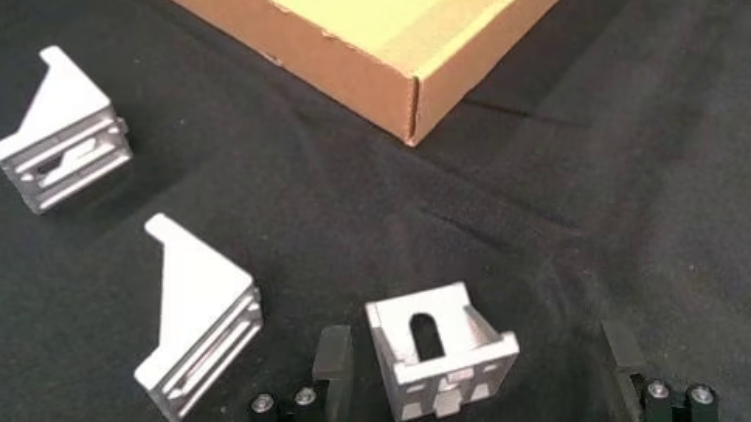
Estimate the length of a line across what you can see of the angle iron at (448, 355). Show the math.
True size ≈ 3.7 cm
Endpoints: (433, 289), (460, 407)
Size in pixels = √((460 − 433)² + (407 − 289)²) = 121 px
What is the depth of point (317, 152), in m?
0.255
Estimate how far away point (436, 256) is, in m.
0.230
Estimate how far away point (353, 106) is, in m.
0.268
